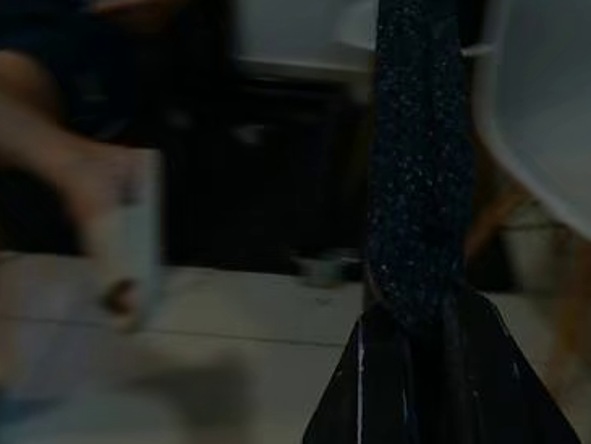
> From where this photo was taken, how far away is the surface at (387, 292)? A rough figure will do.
99mm
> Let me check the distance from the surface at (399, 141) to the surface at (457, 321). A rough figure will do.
37mm
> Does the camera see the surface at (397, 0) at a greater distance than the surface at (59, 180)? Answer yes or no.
no
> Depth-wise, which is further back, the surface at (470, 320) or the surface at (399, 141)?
the surface at (399, 141)
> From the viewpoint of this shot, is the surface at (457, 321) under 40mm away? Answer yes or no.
no
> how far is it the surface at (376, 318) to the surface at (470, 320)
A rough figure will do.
14mm
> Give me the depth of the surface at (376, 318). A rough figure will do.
96mm
